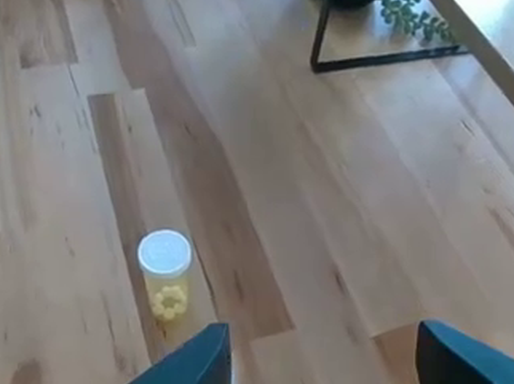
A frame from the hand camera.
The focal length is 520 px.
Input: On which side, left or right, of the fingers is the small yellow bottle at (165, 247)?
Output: Left for the small yellow bottle at (165, 247).
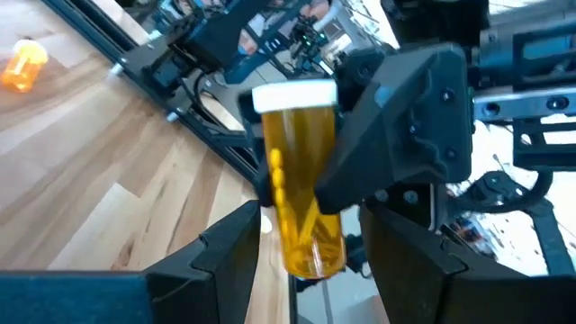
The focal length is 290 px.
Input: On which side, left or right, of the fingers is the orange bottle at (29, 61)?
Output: Left for the orange bottle at (29, 61).
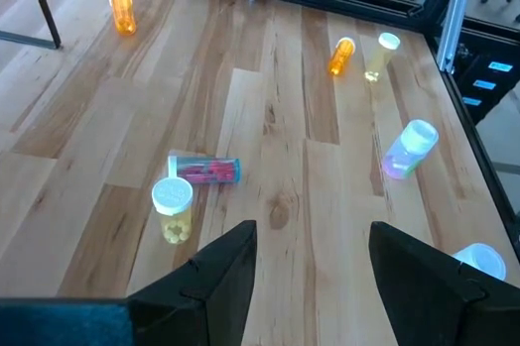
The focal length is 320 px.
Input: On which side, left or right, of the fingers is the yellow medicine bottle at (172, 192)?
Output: Left for the yellow medicine bottle at (172, 192).
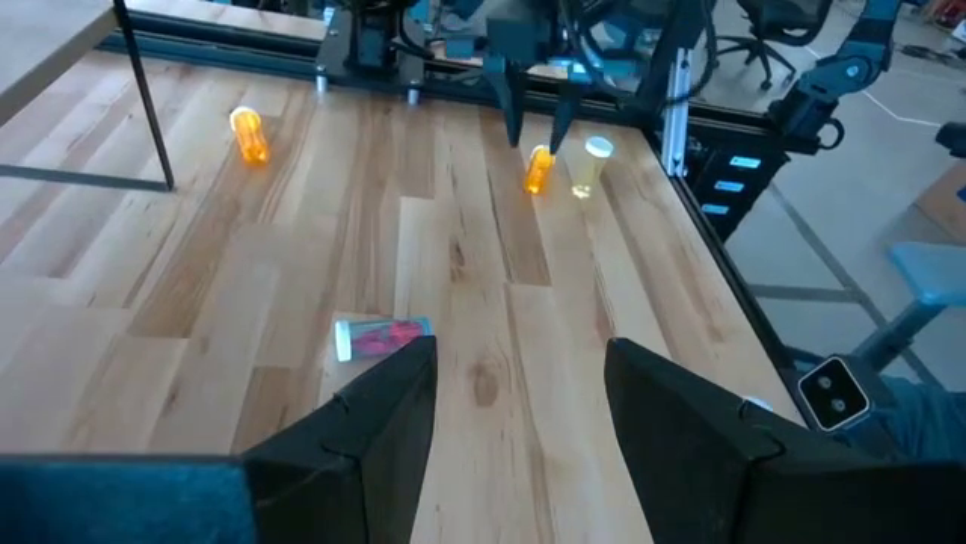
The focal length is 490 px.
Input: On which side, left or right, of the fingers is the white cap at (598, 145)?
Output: Right for the white cap at (598, 145).
